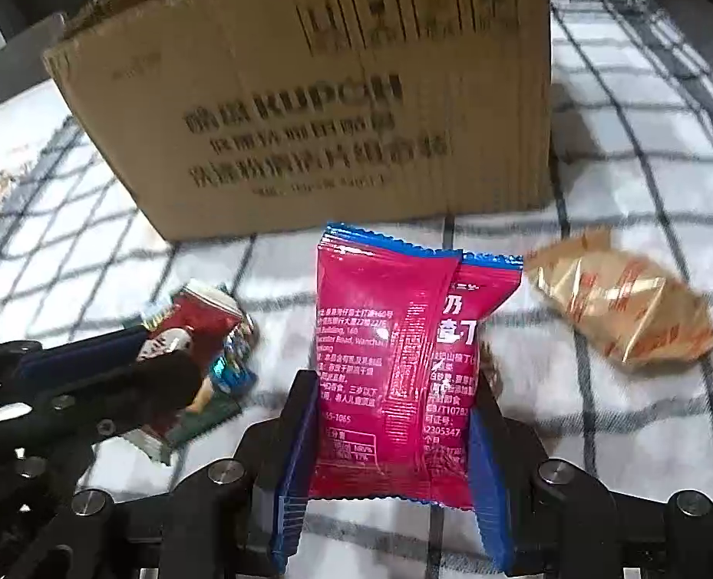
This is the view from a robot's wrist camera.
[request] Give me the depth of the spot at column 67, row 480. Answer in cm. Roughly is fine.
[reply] 8
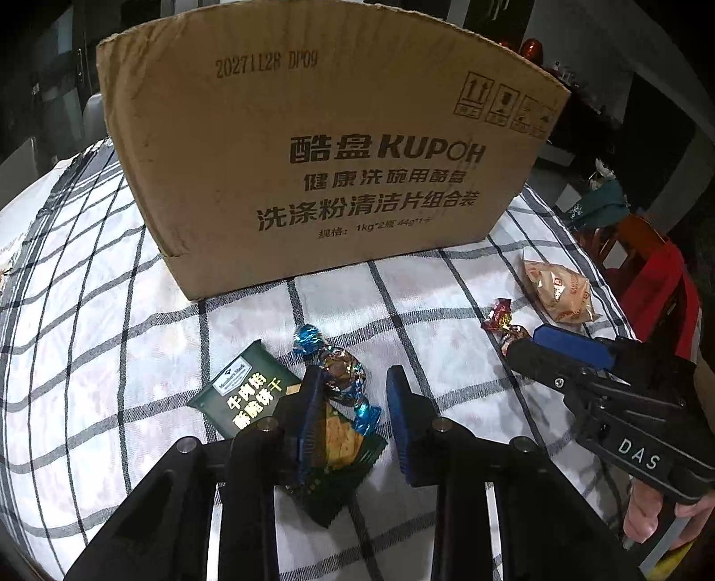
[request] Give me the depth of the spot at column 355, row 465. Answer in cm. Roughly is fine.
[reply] 11
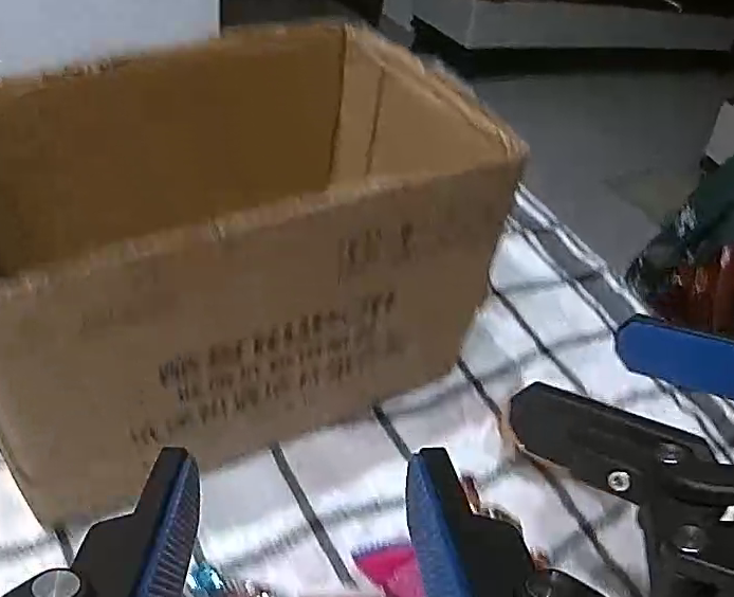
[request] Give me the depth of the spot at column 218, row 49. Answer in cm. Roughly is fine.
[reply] 31
